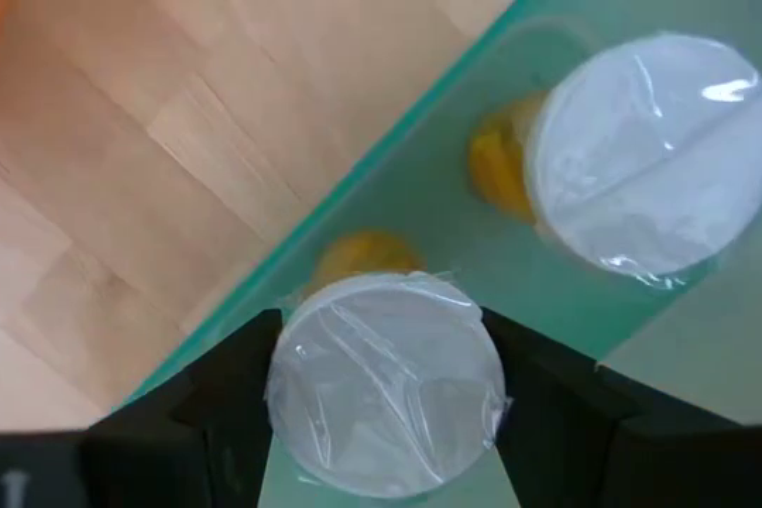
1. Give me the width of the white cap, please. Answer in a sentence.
I'd put it at 0.044 meters.
